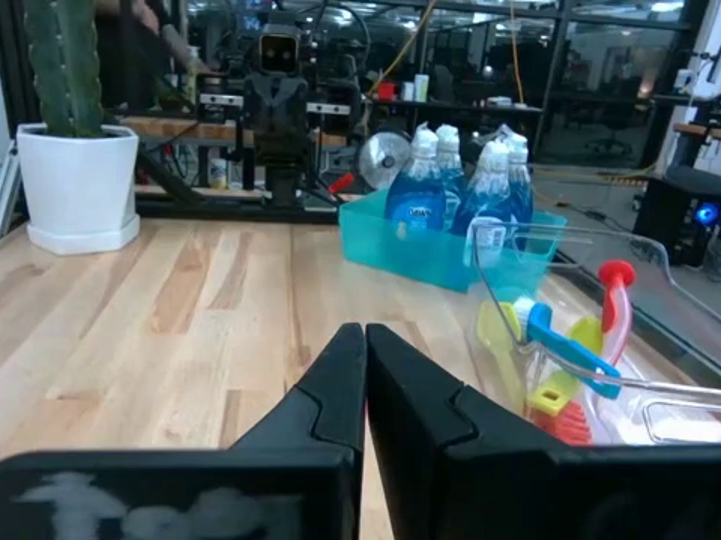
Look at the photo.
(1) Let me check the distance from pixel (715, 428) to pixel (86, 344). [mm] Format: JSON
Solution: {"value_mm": 498}
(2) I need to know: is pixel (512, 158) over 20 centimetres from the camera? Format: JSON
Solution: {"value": true}
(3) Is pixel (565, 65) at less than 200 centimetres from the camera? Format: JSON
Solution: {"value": false}
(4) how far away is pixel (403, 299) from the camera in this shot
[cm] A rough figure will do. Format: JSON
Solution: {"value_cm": 54}
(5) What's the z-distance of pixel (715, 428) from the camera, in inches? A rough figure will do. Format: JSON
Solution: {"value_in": 15}
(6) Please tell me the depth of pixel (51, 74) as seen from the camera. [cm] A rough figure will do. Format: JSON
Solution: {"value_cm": 51}
